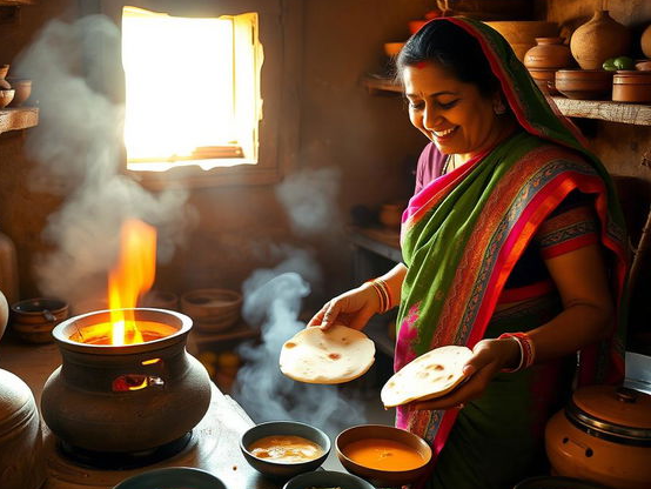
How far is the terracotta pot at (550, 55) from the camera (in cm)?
339.5
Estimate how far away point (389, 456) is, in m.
2.02
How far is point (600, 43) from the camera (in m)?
3.19
